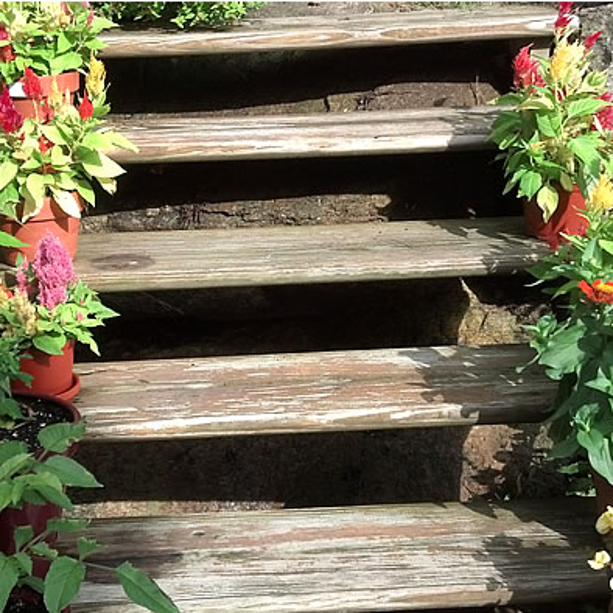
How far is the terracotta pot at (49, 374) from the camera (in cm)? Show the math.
Edge pixels: (10, 384), (79, 384)
Physical size ≈ 15.7 cm
Apparent size = 79 - 10 = 69 px
Focal length ≈ 1140 px
Depth = focal length * physical size / apparent size = 1140 * 15.7 / 69 = 259.4 cm
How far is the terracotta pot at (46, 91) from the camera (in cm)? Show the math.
Edge pixels: (17, 111), (79, 74)
Physical size ≈ 19.0 cm
Apparent size = sqrt((79 - 17)^2 + (111 - 74)^2) = 72 px
Depth = focal length * physical size / apparent size = 1140 * 19.0 / 72 = 300.8 cm
